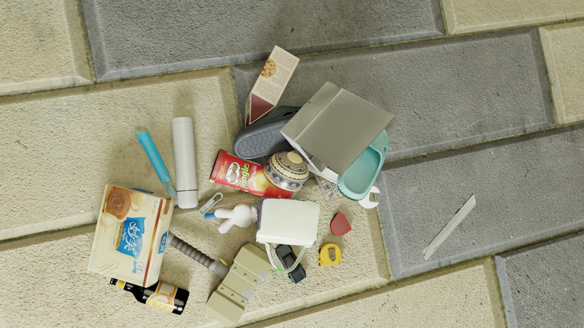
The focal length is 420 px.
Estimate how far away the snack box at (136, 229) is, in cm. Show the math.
Edge pixels: (142, 190), (123, 281)
Real size across the line of sight ~ 21.5 cm
Size in pixels = sqrt((142 - 123)**2 + (281 - 190)**2) = 93 px
Depth = focal length * real size / size in pixels = 420 * 21.5 / 93 = 97.1 cm
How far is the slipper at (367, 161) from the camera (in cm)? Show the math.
Edge pixels: (388, 137), (338, 189)
Real size across the line of sight ~ 18.8 cm
Size in pixels = sqrt((388 - 338)**2 + (189 - 137)**2) = 72 px
Depth = focal length * real size / size in pixels = 420 * 18.8 / 72 = 109.7 cm
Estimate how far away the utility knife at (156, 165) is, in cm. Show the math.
Edge pixels: (138, 129), (177, 201)
Real size across the line of sight ~ 20.3 cm
Size in pixels = sqrt((177 - 138)**2 + (201 - 129)**2) = 82 px
Depth = focal length * real size / size in pixels = 420 * 20.3 / 82 = 104.0 cm
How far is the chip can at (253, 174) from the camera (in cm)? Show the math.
Edge pixels: (212, 166), (297, 192)
Real size across the line of sight ~ 22.3 cm
Size in pixels = sqrt((297 - 212)**2 + (192 - 166)**2) = 89 px
Depth = focal length * real size / size in pixels = 420 * 22.3 / 89 = 105.2 cm
